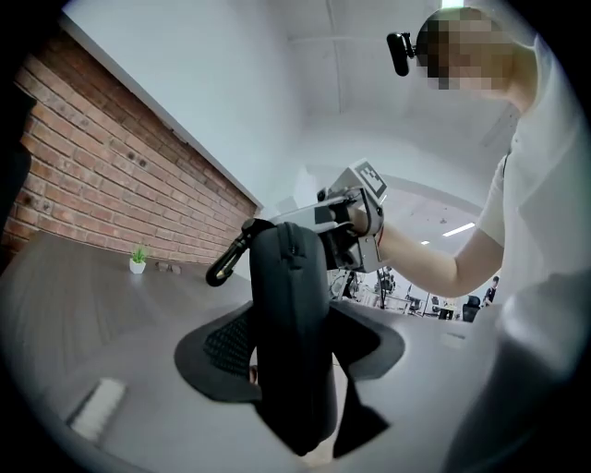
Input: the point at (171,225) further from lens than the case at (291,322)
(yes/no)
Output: yes
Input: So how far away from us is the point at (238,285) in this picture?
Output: around 79.6 cm
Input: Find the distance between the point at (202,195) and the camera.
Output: around 82.0 cm
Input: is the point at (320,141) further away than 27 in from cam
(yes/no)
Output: yes
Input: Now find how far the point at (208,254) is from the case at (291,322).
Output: around 110.9 cm
